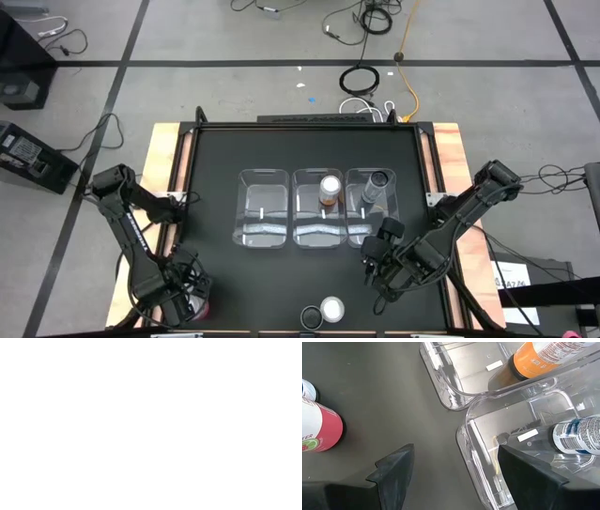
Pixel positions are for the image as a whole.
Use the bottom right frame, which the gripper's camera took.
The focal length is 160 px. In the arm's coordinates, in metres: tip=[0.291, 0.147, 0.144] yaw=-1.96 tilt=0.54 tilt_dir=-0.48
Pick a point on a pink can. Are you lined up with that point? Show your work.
Pink can: pixel (309, 428)
Where the gripper would land: (444, 449)
Error right in the image ≈ -0.153 m
Error up in the image ≈ 0.022 m
Image right, in the arm's axes = (cos(yaw), sin(yaw)) = (cos(-1.96), sin(-1.96)) = (-0.379, -0.925)
Image up, in the arm's axes = (-sin(yaw), cos(yaw)) = (0.925, -0.379)
Move = error right × image right + error up × image up = -0.153 × (-0.379, -0.925) + 0.022 × (0.925, -0.379) = (0.078, 0.133) m
Target = tip + move = (0.291, 0.147) + (0.078, 0.133) = (0.369, 0.280) m
Distance to move = √(0.078² + 0.133²) = 0.154 m
Lined up (within 0.02 m)? 0.154 ≥ 0.02, so no
